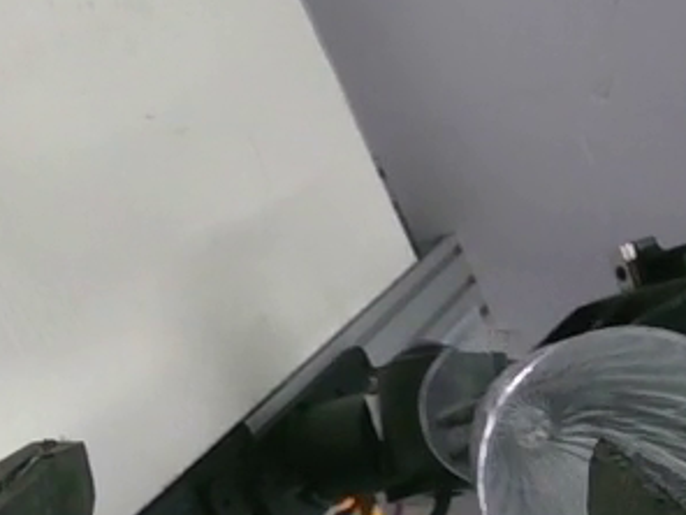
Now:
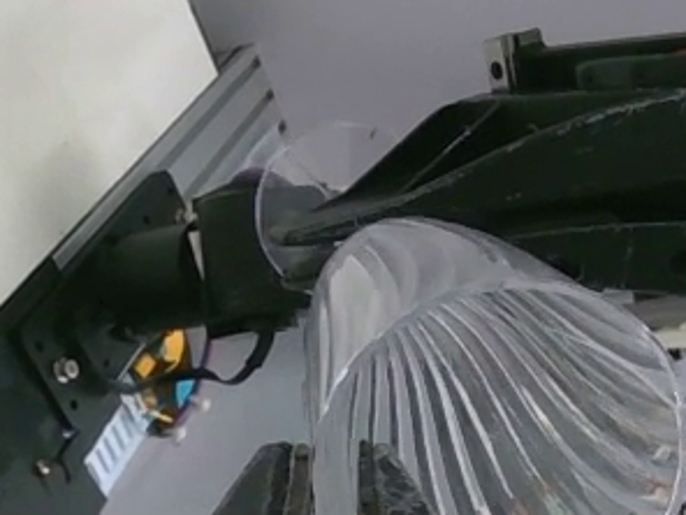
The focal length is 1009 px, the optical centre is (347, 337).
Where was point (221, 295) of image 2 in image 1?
[397, 456]
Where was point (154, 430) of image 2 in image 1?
out of view
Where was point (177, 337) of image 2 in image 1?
[368, 508]
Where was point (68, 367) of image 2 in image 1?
out of view
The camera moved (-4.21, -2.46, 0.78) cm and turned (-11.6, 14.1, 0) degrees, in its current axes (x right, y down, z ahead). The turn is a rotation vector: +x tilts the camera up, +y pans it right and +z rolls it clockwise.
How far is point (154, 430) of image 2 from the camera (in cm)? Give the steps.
In image 1: out of view, so can't triangulate
Depth: about 63.5 cm
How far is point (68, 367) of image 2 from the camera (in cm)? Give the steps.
In image 1: out of view, so can't triangulate
Depth: about 55.0 cm
